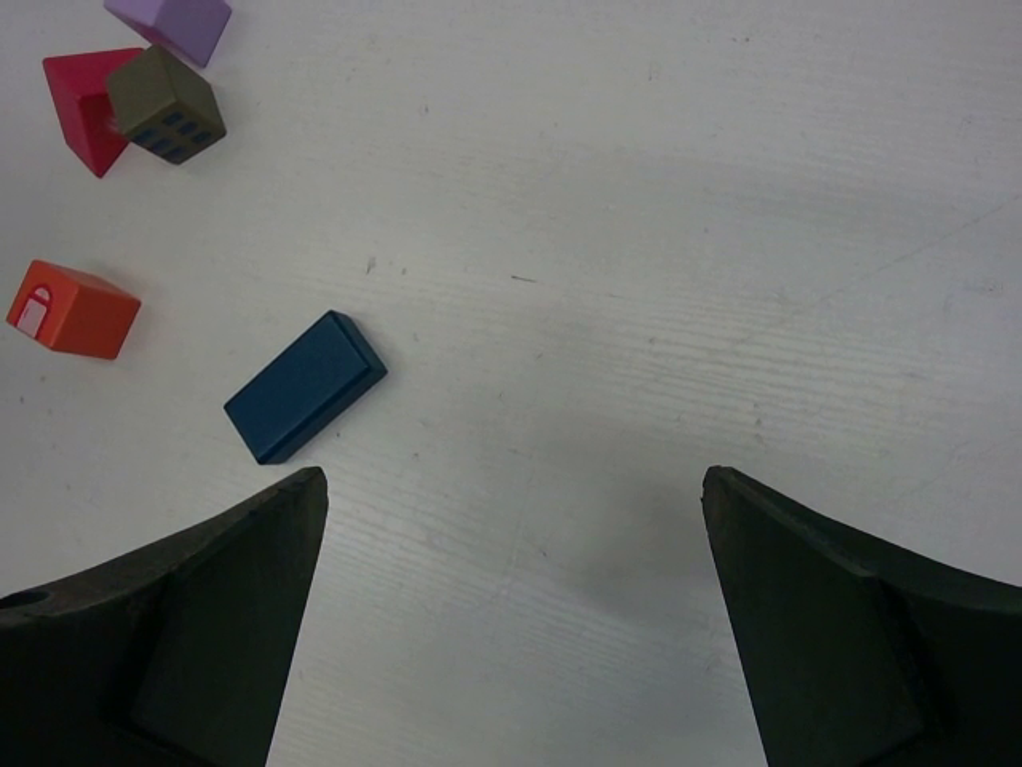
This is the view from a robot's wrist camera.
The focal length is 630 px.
Operator: depth of the orange-red cube located at <66, 307>
Tell me briefly.
Robot: Roughly 246 mm from the viewpoint.
Operator: How wide should I open the fingers to get around the blue block located at <331, 366>? Tell me briefly.
Robot: Approximately 31 mm.
Operator: What would the blue block located at <331, 366> measure tip to tip? Tell me briefly.
Robot: It comes to about 60 mm.
Operator: Could you estimate how far the blue block located at <331, 366> is from the camera? Tell me briefly.
Robot: Looks like 229 mm.
